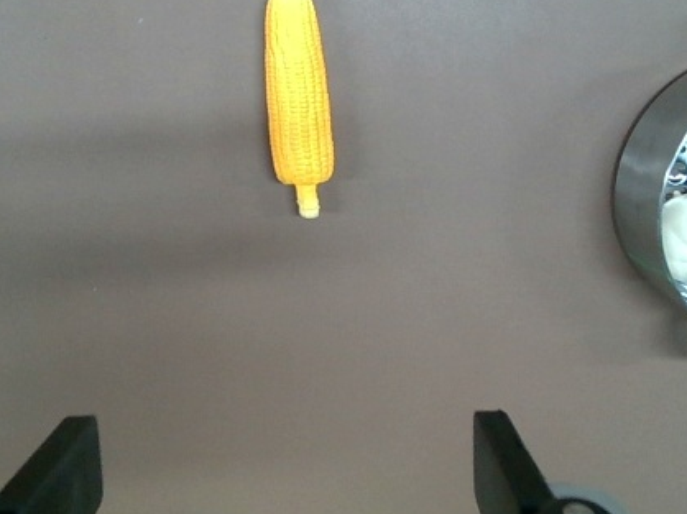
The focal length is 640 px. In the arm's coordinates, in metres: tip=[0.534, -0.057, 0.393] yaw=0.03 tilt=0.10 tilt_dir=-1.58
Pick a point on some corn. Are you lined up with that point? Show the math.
Corn: pixel (296, 73)
Spot straight below the gripper: (314, 170)
Offset right in the image ≈ -0.012 m
Offset up in the image ≈ 0.076 m
Image right, in the arm's axes = (cos(yaw), sin(yaw)) = (cos(0.03), sin(0.03)) = (1.000, 0.030)
Image up, in the arm's axes = (-sin(yaw), cos(yaw)) = (-0.030, 1.000)
Move = offset right * image right + offset up * image up = -0.012 * (1.000, 0.030) + 0.076 * (-0.030, 1.000) = (-0.014, 0.076) m
New position = tip + move = (0.534, -0.057) + (-0.014, 0.076) = (0.520, 0.019) m
Distance to move = sqrt((-0.014)^2 + 0.076^2) = 0.077 m
Lined up (within 0.02 m)? 0.077 >= 0.02, so no
